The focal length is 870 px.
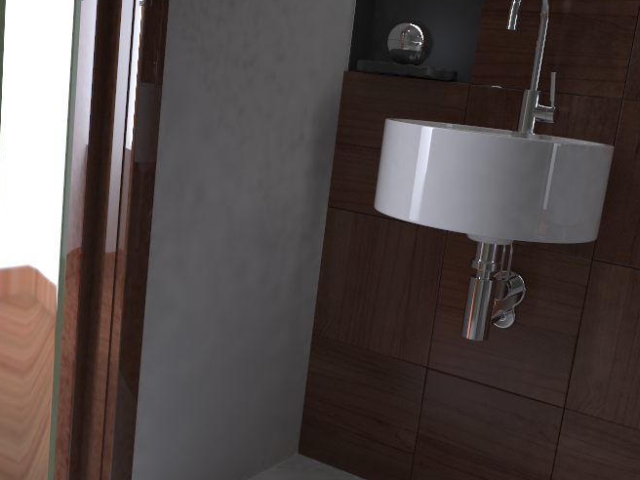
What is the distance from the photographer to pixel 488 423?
1.89 metres

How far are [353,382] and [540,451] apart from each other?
0.47 m

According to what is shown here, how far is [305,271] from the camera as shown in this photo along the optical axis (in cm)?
204

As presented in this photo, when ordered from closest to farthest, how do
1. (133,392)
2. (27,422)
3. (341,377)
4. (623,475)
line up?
(27,422), (133,392), (623,475), (341,377)

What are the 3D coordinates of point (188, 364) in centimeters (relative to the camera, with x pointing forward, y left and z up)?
(173, 26, -25)

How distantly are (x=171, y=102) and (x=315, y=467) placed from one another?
1.01 m

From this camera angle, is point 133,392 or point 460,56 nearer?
point 133,392

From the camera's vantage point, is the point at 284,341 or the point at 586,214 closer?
the point at 586,214

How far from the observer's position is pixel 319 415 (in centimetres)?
213

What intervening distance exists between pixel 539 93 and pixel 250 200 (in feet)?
2.02

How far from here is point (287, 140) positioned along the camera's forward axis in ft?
6.14

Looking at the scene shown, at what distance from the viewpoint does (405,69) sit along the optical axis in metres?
1.82

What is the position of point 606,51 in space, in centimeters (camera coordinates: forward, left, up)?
(170, -55, 36)

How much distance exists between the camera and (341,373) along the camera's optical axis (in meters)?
2.08

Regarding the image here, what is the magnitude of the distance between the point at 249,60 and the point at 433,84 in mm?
429

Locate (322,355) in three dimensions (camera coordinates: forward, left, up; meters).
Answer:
(2.11, -0.01, -0.28)

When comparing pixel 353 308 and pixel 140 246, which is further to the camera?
pixel 353 308

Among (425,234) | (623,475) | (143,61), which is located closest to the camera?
(143,61)

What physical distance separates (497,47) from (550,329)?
0.59 meters

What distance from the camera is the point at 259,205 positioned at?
5.99ft

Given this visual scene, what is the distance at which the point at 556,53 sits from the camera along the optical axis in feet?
5.74

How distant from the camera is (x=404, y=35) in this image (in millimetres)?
1858

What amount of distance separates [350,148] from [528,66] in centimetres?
45
